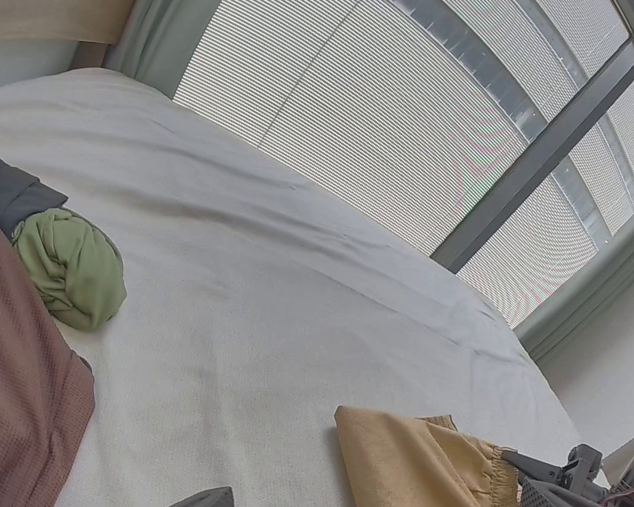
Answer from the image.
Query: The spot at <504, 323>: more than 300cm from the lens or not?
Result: nope
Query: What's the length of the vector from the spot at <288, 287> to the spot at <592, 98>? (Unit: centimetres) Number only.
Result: 162.6
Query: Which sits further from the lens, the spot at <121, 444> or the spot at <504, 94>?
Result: spot at <504, 94>
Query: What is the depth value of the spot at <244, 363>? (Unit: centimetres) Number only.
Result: 29.7
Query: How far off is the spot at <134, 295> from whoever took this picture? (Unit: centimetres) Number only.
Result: 29.3
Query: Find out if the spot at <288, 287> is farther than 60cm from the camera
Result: nope
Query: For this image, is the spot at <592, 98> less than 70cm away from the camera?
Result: nope
